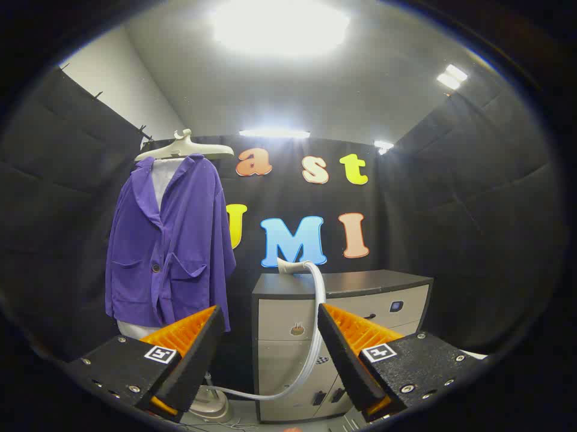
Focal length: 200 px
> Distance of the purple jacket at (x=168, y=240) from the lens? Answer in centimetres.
43.4 cm.
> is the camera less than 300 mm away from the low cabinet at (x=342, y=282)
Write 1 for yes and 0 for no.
0
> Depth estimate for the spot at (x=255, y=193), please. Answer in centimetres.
Roughly 114.3 cm.
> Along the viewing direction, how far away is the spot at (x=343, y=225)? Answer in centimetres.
It's 108.9 cm away.
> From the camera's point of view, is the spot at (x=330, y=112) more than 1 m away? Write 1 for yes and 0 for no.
1
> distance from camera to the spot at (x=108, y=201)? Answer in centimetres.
Close to 79.9 cm.
